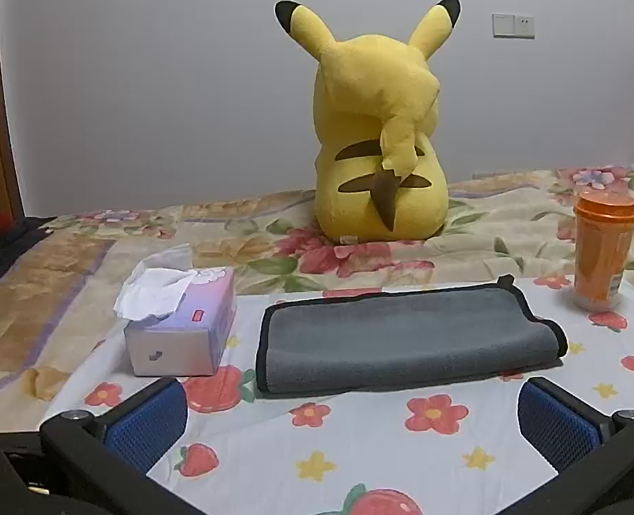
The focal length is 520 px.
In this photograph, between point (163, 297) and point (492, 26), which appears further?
point (492, 26)

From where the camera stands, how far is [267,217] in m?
1.04

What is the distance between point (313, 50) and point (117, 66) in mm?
1118

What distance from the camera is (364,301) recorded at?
0.61 metres

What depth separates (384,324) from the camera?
557mm

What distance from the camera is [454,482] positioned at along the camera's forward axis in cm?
34.0

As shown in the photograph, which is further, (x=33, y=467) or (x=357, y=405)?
(x=357, y=405)

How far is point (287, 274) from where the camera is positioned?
2.588ft

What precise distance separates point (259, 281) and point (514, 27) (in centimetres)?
150.9

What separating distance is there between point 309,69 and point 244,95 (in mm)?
245

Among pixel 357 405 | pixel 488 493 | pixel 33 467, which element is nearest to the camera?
pixel 33 467

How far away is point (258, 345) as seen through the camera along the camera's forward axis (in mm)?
527

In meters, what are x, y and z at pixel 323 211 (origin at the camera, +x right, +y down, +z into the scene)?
(0.012, -0.080, 0.893)

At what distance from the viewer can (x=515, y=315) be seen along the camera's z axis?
0.55m

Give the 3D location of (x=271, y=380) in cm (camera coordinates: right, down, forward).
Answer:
(-4.2, 11.1, 45.5)

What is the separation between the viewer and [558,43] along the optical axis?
169.7 centimetres

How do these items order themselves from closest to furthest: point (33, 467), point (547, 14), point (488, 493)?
point (33, 467), point (488, 493), point (547, 14)

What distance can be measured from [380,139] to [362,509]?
63.2cm

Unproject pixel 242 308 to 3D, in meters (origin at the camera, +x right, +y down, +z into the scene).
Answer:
(-0.093, 0.063, 0.641)

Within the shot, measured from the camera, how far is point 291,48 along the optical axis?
5.612 ft

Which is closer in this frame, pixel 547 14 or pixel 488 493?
pixel 488 493

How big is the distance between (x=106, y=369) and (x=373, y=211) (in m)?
0.49

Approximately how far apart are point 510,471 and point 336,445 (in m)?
0.14
